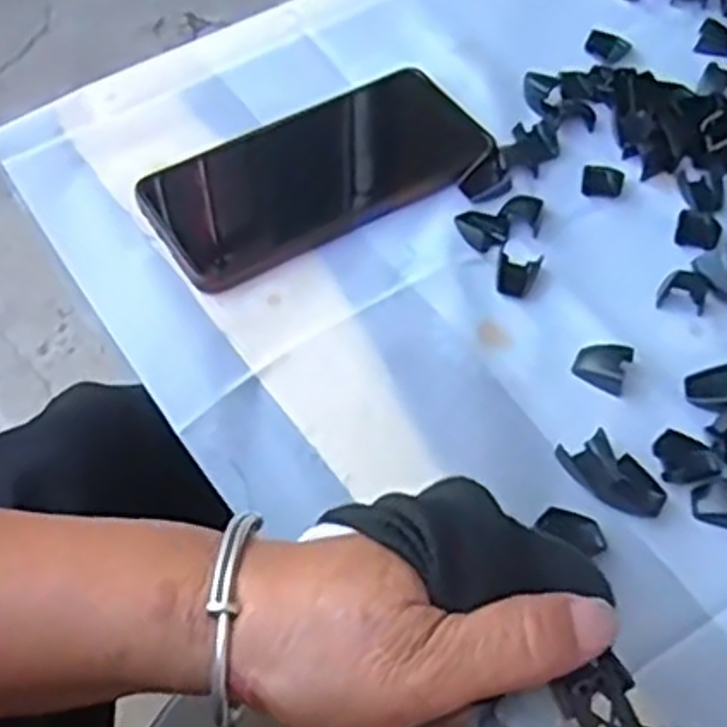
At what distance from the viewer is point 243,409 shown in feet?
1.334

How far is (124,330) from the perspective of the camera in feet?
1.395

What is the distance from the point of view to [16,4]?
122.9cm

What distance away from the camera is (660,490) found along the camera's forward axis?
1.238ft

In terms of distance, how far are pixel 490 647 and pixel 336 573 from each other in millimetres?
45

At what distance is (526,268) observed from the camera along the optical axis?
442mm

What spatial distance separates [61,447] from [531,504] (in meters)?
0.260

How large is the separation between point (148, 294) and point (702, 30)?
343mm

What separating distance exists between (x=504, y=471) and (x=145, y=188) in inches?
8.75

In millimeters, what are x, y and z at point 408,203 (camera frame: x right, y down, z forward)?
(21, -77, 464)

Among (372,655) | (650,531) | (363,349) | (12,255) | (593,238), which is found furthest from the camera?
(12,255)

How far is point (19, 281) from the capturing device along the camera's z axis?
1008 millimetres

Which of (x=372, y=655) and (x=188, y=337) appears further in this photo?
(x=188, y=337)

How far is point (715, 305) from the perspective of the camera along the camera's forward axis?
1.424ft

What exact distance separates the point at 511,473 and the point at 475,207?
14.4cm

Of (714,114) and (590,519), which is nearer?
(590,519)

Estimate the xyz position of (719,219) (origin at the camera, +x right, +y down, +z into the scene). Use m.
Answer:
(0.166, -0.068, 0.462)

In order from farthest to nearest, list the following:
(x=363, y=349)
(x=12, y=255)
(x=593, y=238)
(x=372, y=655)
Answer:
(x=12, y=255), (x=593, y=238), (x=363, y=349), (x=372, y=655)

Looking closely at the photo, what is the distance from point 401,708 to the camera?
0.247 metres

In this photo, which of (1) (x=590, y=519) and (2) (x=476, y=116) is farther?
(2) (x=476, y=116)

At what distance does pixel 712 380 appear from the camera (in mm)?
408

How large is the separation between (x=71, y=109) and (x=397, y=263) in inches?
8.00

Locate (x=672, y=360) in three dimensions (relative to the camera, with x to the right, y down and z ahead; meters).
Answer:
(0.131, -0.002, 0.418)
